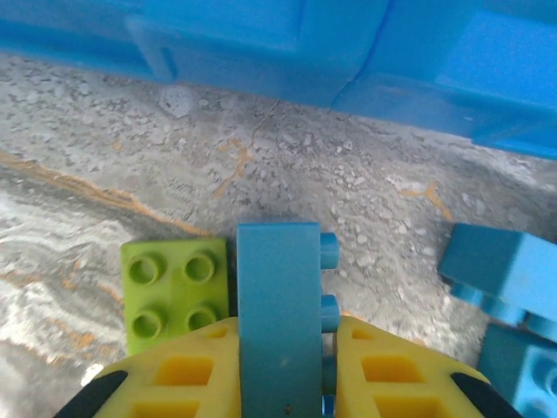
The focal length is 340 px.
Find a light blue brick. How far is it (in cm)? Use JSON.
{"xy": [278, 279], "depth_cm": 8.6}
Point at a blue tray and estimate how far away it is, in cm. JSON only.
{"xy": [262, 52], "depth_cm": 6.3}
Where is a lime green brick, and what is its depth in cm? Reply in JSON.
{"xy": [175, 292], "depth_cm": 10.3}
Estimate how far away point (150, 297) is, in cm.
10.2
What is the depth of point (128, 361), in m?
0.07
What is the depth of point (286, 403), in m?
0.09
